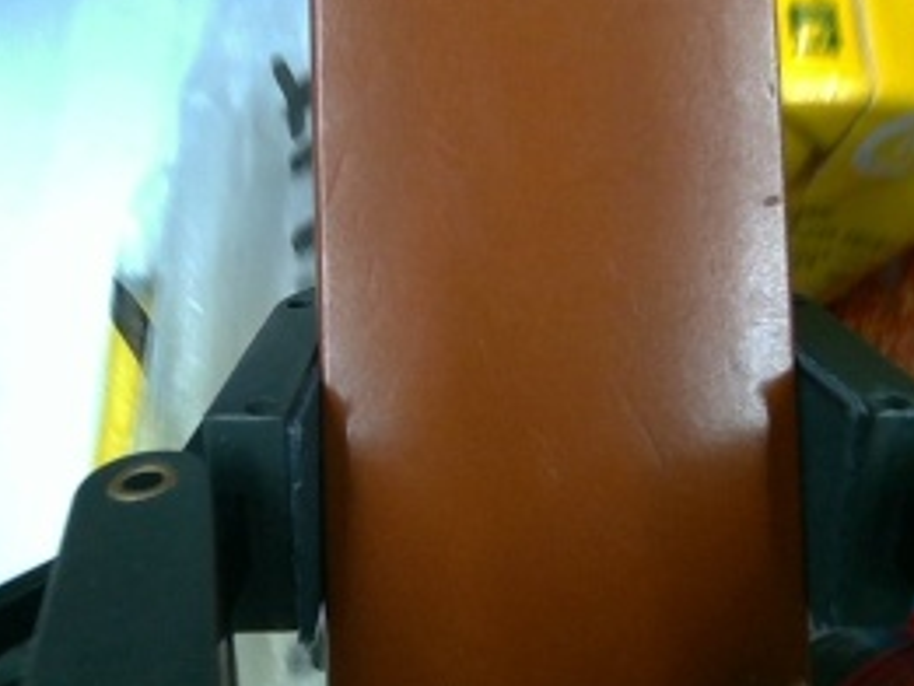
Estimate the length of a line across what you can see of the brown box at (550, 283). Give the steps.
True size ≈ 4.6 cm
Endpoints: (323, 290), (785, 276)
Size in pixels = √((785 - 323)² + (290 - 276)²) = 462 px
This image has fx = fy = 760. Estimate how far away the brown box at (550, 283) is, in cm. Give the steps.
Distance = focal length × true size / size in pixels = 760 × 4.6 / 462 = 7.6 cm
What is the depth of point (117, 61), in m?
0.213
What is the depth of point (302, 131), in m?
0.164
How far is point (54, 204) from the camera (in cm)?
19.6
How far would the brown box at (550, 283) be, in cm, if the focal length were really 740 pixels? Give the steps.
Distance = focal length × true size / size in pixels = 740 × 4.6 / 462 = 7.4 cm
